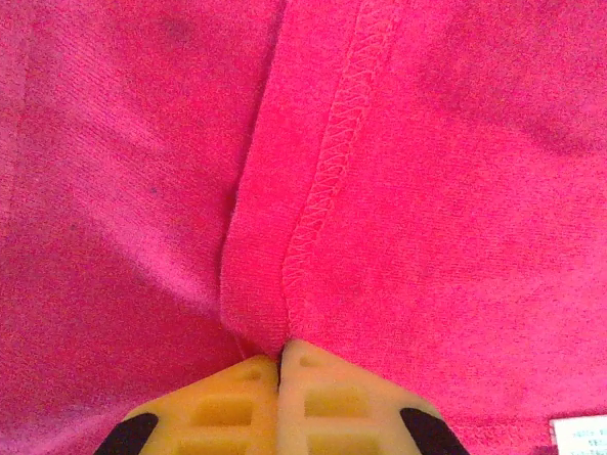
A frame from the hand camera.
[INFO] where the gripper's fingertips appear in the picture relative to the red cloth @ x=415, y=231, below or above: Below.
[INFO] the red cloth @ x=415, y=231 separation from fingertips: 4 centimeters.
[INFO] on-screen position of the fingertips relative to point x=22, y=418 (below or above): Above.
